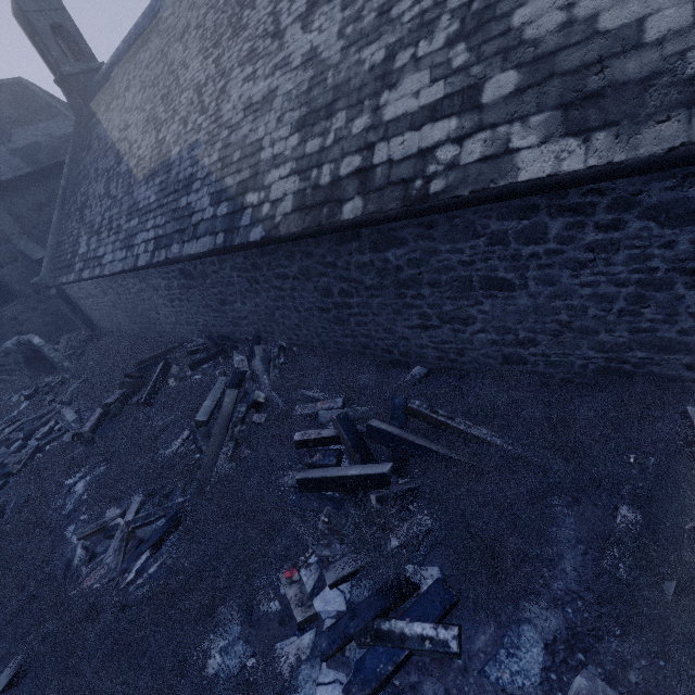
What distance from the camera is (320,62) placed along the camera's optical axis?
532 cm

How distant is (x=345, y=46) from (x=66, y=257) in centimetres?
1464

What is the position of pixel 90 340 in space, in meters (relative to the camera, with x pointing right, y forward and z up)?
(-11.03, 14.93, 0.30)

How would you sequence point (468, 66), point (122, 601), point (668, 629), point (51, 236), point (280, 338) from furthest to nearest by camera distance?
point (51, 236) > point (280, 338) > point (122, 601) > point (468, 66) > point (668, 629)

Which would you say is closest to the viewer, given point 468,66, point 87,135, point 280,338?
point 468,66

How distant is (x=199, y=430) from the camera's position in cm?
653

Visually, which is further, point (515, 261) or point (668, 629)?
point (515, 261)

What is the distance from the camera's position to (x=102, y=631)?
4117 millimetres

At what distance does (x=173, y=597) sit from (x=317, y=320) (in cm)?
455

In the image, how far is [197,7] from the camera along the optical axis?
29.7ft

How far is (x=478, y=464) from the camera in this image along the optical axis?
156 inches

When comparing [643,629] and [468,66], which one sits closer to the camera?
[643,629]

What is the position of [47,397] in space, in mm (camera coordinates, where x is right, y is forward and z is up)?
(-9538, 11039, -1604)

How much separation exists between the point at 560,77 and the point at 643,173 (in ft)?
3.90

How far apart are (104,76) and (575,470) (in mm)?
20271

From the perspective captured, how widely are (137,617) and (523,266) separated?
231 inches

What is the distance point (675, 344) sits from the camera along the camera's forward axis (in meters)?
3.55

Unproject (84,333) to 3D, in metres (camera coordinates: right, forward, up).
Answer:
(-13.20, 17.42, 0.68)

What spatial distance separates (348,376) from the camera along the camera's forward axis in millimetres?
6355

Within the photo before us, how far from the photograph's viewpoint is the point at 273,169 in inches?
226

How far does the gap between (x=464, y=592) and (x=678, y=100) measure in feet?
13.9

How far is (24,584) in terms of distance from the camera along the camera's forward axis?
205 inches

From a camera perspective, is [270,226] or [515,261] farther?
[270,226]
